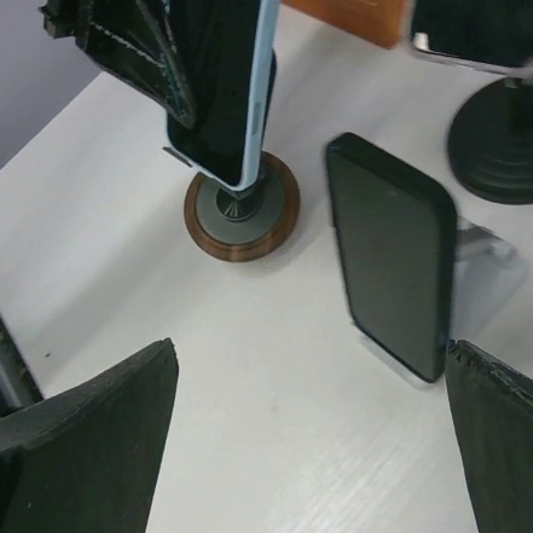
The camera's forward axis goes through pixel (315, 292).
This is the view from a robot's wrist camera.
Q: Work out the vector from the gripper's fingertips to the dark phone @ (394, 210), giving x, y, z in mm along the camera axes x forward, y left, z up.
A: (76, -36, 52)
